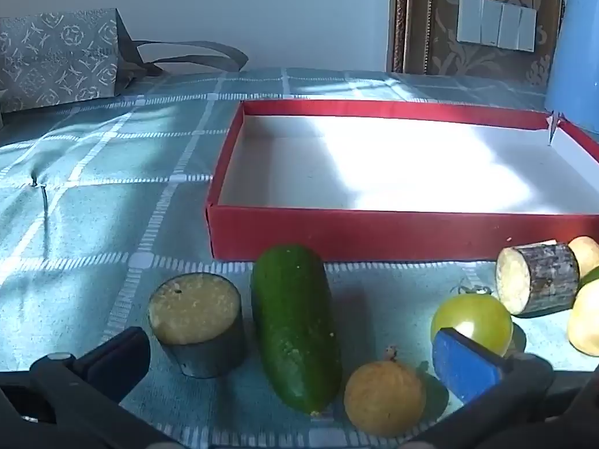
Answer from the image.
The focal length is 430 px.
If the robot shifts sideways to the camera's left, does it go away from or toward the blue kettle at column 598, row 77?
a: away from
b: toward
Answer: a
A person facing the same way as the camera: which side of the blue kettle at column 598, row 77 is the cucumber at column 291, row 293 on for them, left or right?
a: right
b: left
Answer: b
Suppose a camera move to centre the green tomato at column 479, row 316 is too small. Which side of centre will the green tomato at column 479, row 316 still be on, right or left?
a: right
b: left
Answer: a
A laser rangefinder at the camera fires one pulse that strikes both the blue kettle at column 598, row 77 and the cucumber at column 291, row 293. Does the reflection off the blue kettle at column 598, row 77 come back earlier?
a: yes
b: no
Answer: b
